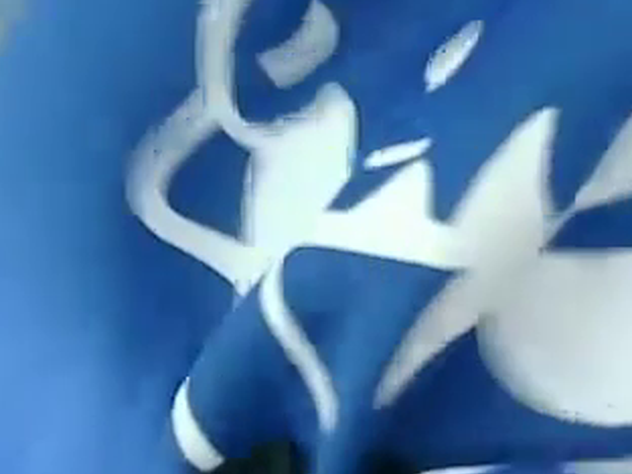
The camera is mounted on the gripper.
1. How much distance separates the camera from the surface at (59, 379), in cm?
14.8
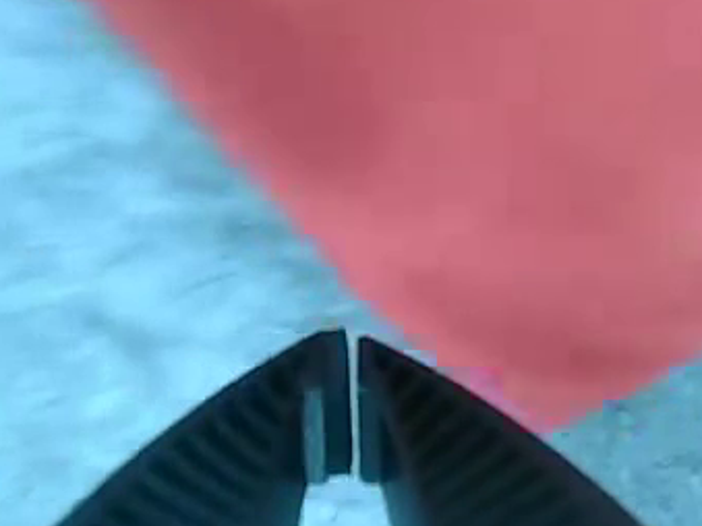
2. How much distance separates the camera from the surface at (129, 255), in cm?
17.5
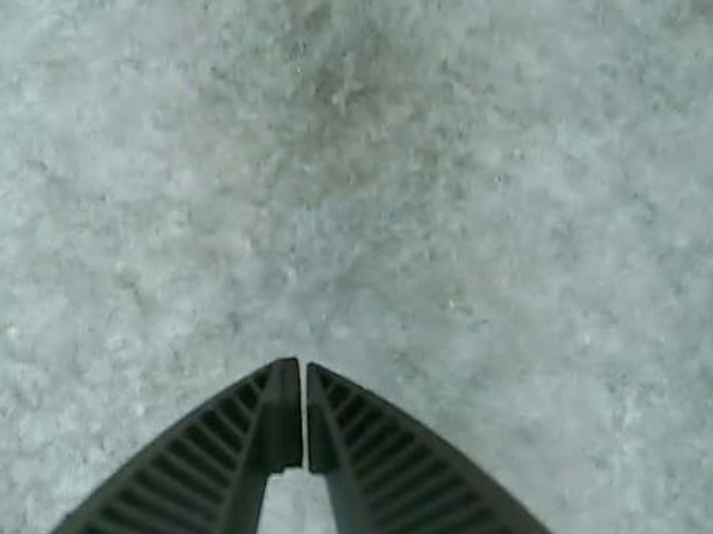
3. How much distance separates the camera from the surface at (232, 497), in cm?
9.6
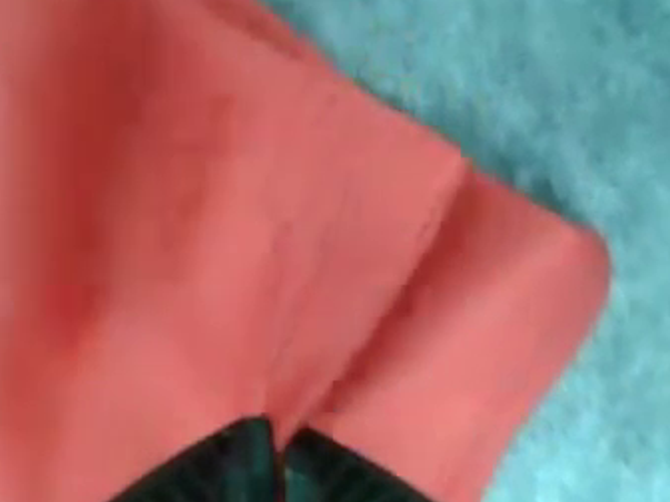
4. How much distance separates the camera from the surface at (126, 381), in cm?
14.7
